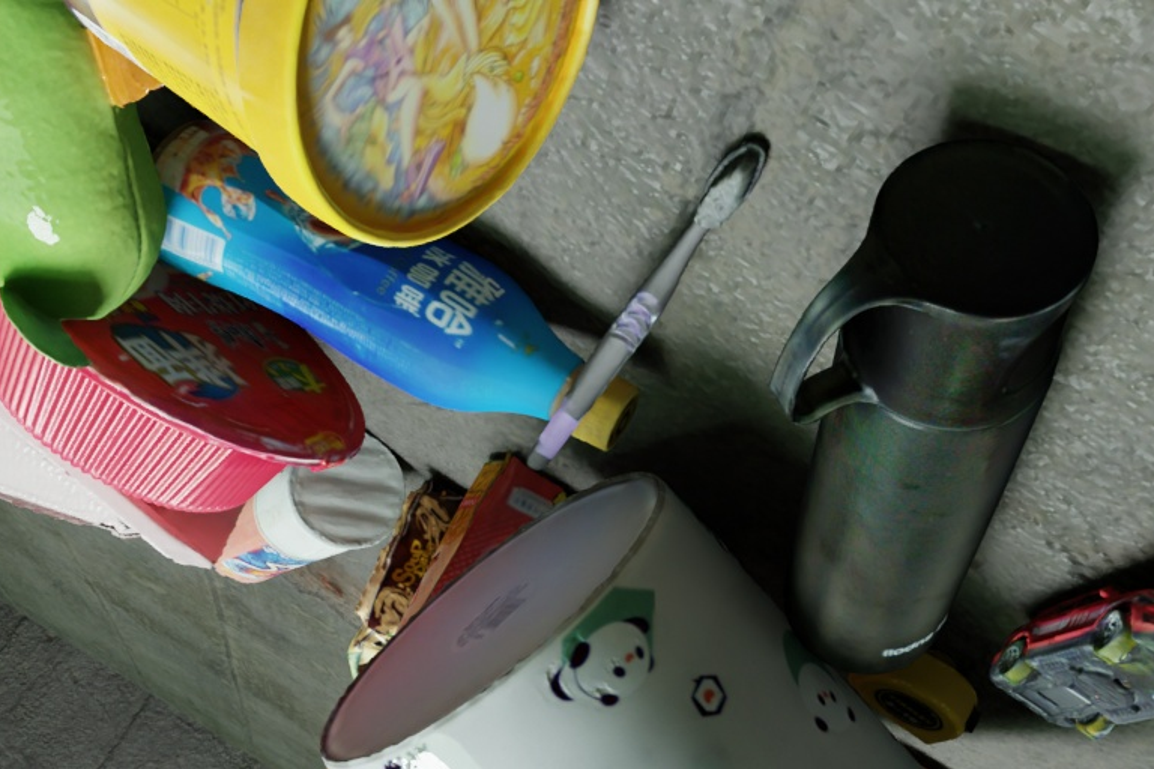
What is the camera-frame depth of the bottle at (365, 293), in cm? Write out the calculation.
Edges: (158, 177), (633, 414)
True span parallel to the image plane ≈ 21.9 cm
Span in the image = √((633 - 158)² + (414 - 177)²) = 531 px
Focal length ≈ 1380 px
Distance from the camera = focal length × true span / span in the image = 1380 × 21.9 / 531 = 56.9 cm
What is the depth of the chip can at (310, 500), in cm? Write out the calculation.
Edges: (214, 565), (407, 483)
True span parallel to the image plane ≈ 13.5 cm
Span in the image = √((407 - 214)² + (565 - 483)²) = 210 px
Distance from the camera = focal length × true span / span in the image = 1380 × 13.5 / 210 = 88.7 cm
